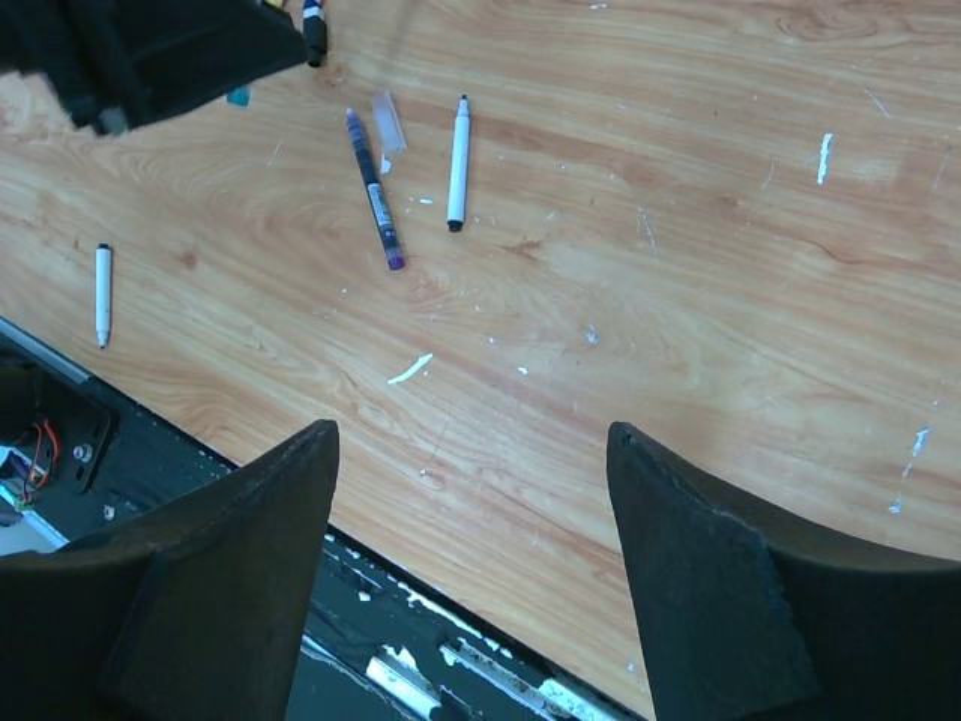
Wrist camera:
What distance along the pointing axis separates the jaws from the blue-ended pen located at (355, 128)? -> Approximately 28.5 centimeters
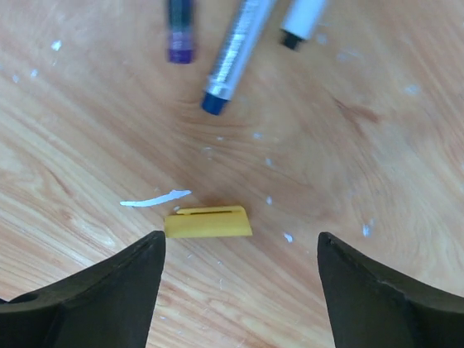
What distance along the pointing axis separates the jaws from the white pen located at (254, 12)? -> Approximately 3.8 centimeters
